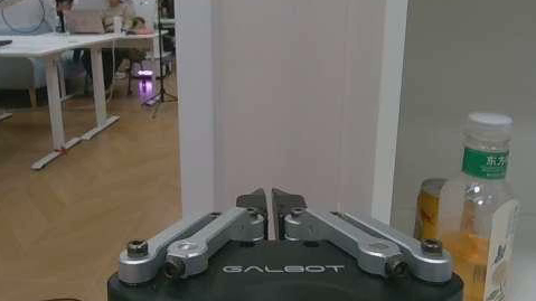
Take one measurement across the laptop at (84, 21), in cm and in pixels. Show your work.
True size ~ 33.8 cm
Opposite edges: (65, 21), (102, 21)
Apparent size = 102 - 65 = 37 px
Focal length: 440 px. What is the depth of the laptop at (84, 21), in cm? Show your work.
Depth = focal length * true size / apparent size = 440 * 33.8 / 37 = 401.9 cm
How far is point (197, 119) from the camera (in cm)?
66.6
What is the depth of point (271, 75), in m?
0.650
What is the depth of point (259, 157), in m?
0.683
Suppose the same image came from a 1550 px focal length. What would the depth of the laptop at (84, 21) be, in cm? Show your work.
Depth = focal length * true size / apparent size = 1550 * 33.8 / 37 = 1415.9 cm
